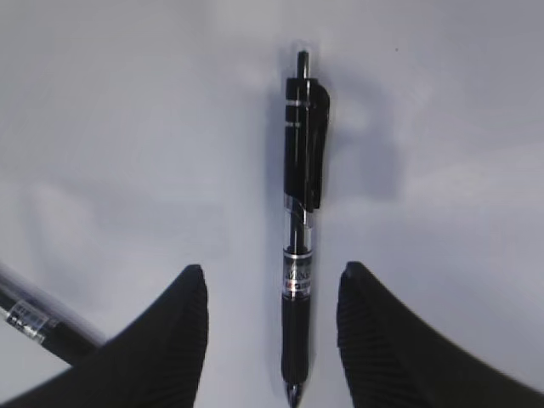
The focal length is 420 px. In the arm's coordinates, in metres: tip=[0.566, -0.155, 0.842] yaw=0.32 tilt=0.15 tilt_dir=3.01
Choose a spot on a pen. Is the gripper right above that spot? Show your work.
Pen: at (23, 312)
Spot straight below the gripper: (282, 216)
Offset right in the image ~ -0.112 m
Offset up in the image ~ -0.050 m
Image right, in the arm's axes = (cos(yaw), sin(yaw)) = (cos(0.32), sin(0.32)) = (0.949, 0.315)
Image up, in the arm's axes = (-sin(yaw), cos(yaw)) = (-0.315, 0.949)
Move = offset right * image right + offset up * image up = -0.112 * (0.949, 0.315) + (-0.050) * (-0.315, 0.949) = (-0.091, -0.083) m
Target = tip + move = (0.566, -0.155) + (-0.091, -0.083) = (0.475, -0.238) m
Length of the move = sqrt((-0.091)**2 + (-0.083)**2) = 0.123 m
Lined up (within 0.02 m)? 0.123 >= 0.02, so no
